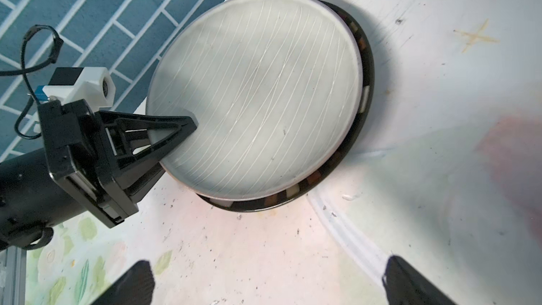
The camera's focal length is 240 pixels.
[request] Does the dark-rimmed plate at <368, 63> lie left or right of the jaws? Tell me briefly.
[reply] The dark-rimmed plate at <368, 63>? right.
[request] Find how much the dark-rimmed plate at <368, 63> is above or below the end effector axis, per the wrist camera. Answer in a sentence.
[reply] It's 45 mm up.
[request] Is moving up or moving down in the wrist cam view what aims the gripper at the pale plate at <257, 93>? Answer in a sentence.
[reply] It has to go up to point at the pale plate at <257, 93>.
